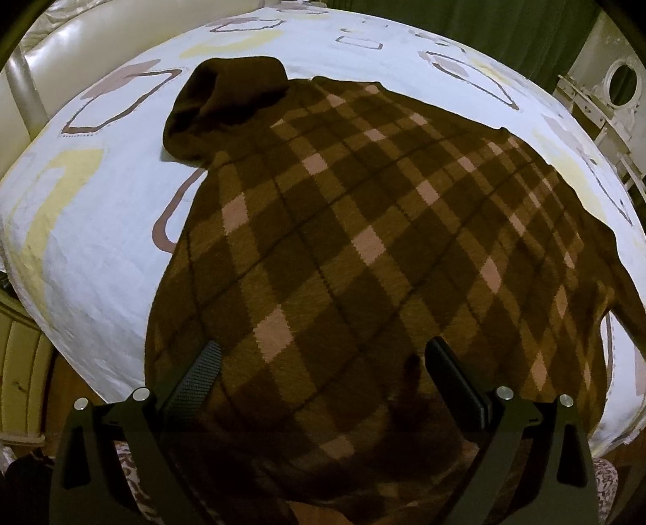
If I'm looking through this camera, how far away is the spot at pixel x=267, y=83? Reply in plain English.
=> It's about 20 cm away.
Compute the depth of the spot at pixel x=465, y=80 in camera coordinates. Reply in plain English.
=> Approximately 38 cm.
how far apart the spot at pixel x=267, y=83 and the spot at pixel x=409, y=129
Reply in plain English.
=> I get 14 cm.
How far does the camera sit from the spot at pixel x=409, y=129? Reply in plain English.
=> That's 21 cm.
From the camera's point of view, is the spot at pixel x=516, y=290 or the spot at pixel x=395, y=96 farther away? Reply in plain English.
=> The spot at pixel x=395, y=96 is the more distant one.
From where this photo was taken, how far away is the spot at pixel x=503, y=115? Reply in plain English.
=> Somewhere near 31 cm.
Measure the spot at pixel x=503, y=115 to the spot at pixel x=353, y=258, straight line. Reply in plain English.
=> It comes to 44 cm.
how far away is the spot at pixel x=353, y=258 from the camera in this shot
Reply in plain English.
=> The spot at pixel x=353, y=258 sits about 14 cm away.
